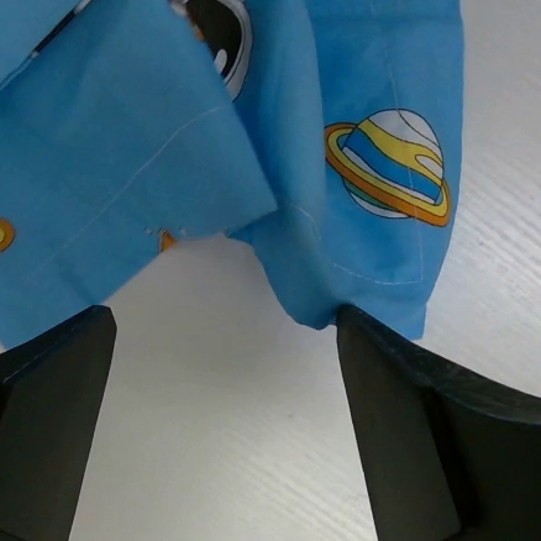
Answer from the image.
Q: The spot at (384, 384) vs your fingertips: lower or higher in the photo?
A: Lower
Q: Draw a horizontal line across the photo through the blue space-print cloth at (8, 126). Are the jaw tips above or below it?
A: Below
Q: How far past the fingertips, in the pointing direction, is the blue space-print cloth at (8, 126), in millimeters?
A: 79 millimeters
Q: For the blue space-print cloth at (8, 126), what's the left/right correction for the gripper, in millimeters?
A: Left by 85 millimeters
